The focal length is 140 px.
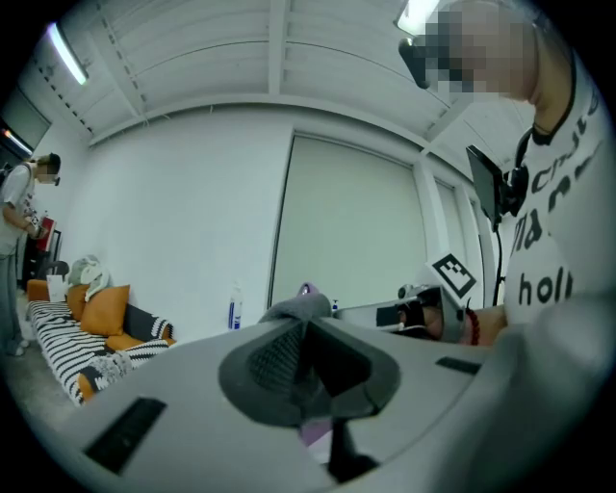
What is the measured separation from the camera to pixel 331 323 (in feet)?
0.320

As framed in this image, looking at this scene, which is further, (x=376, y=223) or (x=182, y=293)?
(x=376, y=223)

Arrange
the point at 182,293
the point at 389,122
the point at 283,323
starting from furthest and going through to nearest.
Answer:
the point at 389,122 > the point at 182,293 > the point at 283,323

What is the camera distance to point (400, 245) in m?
1.257

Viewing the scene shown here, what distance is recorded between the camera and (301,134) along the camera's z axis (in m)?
1.322

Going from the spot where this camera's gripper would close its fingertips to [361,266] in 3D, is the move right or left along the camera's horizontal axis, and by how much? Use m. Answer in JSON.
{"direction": "right", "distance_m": 0.447}

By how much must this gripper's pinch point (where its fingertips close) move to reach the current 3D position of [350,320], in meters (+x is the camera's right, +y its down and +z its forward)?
(0.043, 0.031, 0.042)

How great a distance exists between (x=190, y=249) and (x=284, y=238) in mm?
668

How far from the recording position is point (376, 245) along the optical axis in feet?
3.971

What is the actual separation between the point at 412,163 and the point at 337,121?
110.0cm

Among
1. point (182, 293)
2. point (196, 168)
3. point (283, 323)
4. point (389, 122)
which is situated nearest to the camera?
point (283, 323)

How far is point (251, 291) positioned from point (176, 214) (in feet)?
2.604

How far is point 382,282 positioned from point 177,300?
5.079 ft

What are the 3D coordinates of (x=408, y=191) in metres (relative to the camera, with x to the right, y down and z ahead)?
(1.192, -0.648, 1.431)

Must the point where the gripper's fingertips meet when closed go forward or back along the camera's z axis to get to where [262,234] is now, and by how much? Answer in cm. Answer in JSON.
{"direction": "forward", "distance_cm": 79.3}

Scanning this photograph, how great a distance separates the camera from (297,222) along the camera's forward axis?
1138mm

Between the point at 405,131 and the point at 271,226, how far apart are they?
178.8cm

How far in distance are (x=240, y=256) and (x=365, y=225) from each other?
3.392ft

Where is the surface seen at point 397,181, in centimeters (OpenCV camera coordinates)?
(105.6, -75.1, 143.1)

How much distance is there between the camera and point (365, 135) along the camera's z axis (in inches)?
50.08

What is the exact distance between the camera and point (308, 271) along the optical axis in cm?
107.6

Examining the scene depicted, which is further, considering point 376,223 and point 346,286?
point 376,223

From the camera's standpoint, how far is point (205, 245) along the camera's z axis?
0.836 metres

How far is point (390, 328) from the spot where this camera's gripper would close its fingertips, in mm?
91

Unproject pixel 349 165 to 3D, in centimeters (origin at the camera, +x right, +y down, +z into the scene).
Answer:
(45.1, -84.2, 135.3)

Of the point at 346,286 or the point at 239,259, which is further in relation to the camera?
the point at 346,286

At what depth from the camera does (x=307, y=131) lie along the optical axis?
1.311 m
